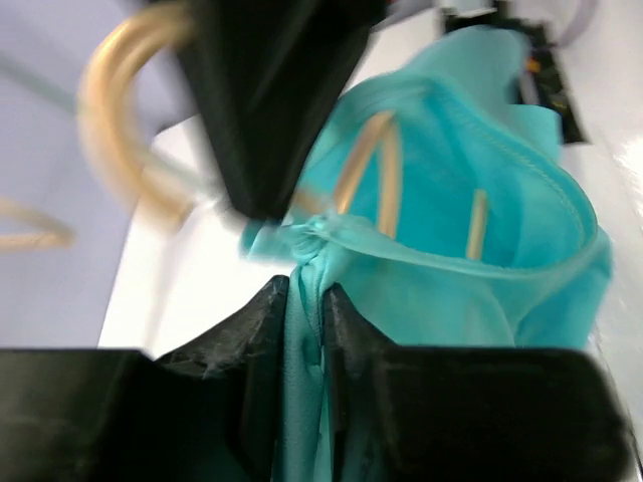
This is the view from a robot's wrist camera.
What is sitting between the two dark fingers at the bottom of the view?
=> A bunched-up part of the turquoise cloth is between the fingers.
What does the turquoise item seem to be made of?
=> Soft fabric.
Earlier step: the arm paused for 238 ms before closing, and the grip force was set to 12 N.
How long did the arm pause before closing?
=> The arm paused for 238 ms before closing.
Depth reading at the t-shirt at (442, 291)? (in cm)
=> ~17.7 centimeters
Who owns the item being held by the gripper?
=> Can't tell from the photo.
